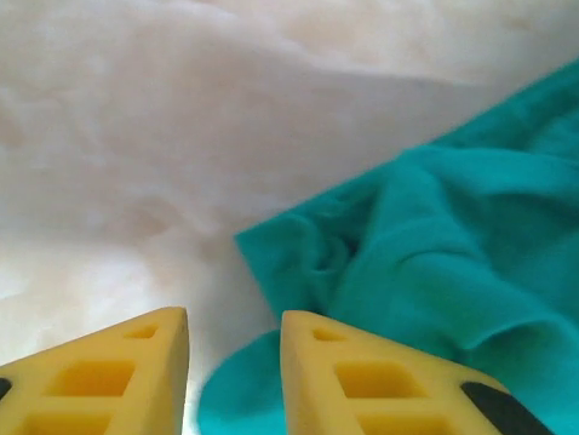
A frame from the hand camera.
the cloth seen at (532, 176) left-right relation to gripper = Right.
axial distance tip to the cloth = 4.1 cm.
